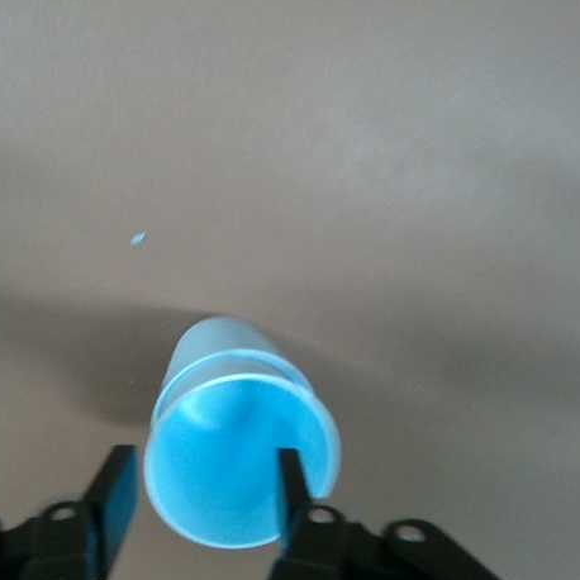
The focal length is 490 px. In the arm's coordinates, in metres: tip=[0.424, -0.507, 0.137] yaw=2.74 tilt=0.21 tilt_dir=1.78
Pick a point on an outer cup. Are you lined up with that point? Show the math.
Outer cup: at (213, 341)
Where the gripper would land: (189, 348)
Offset right in the picture: about 0.011 m
Offset up in the picture: about 0.023 m
Picture right, in the arm's axes = (cos(yaw), sin(yaw)) = (cos(2.74), sin(2.74)) = (-0.920, 0.391)
Picture up, in the arm's axes = (-sin(yaw), cos(yaw)) = (-0.391, -0.920)
Move = offset right * picture right + offset up * picture up = 0.011 * (-0.920, 0.391) + 0.023 * (-0.391, -0.920) = (-0.019, -0.017) m
New position = tip + move = (0.424, -0.507) + (-0.019, -0.017) = (0.405, -0.524) m
Length of the move = sqrt((-0.019)^2 + (-0.017)^2) = 0.025 m
Lined up (within 0.02 m)? 0.025 >= 0.02, so no
